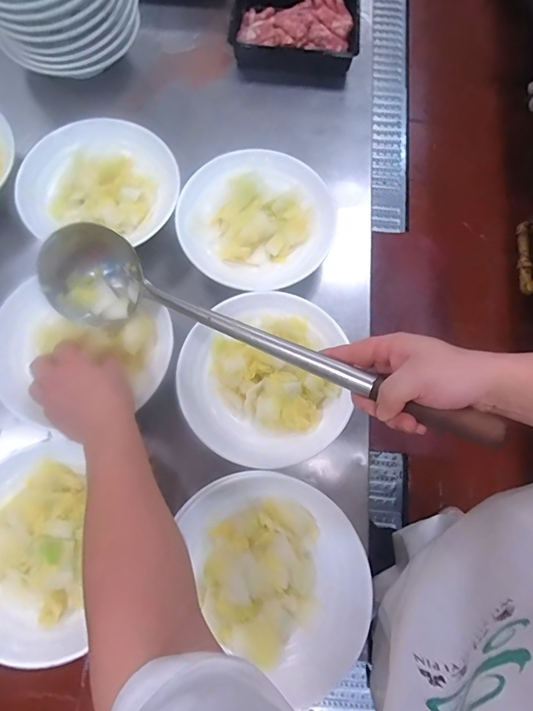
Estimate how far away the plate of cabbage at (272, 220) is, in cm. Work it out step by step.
Opposite edges: (175, 219), (336, 219)
Actual size ≈ 23.5 cm
Size in pixels = 336 - 175 = 161 px
Focal length ≈ 410 px
Depth = focal length × actual size / size in pixels = 410 × 23.5 / 161 = 59.8 cm
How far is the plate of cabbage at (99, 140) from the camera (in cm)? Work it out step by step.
Opposite edges: (14, 183), (180, 183)
Actual size ≈ 23.8 cm
Size in pixels = 180 - 14 = 166 px
Depth = focal length × actual size / size in pixels = 410 × 23.8 / 166 = 58.8 cm
